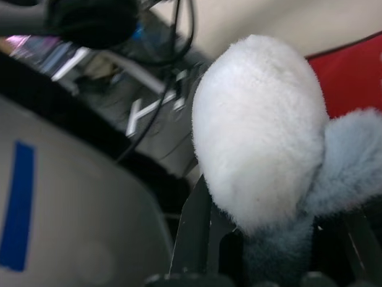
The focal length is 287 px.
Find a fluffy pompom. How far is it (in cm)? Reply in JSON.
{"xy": [260, 129], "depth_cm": 6.1}
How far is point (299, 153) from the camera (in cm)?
5.9
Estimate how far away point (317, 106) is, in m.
0.064
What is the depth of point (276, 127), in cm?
6.0
